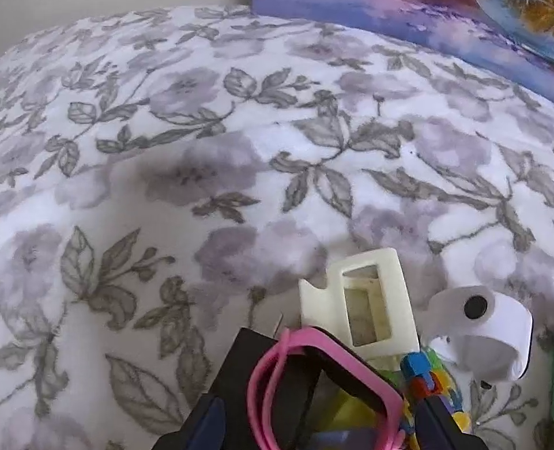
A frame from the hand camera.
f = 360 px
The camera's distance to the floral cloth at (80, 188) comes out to 0.214 m.
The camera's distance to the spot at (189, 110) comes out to 0.260 m.
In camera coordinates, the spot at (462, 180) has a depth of 0.210 m.
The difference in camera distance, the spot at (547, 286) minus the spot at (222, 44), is -0.153 m.
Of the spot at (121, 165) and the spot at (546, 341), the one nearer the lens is the spot at (546, 341).
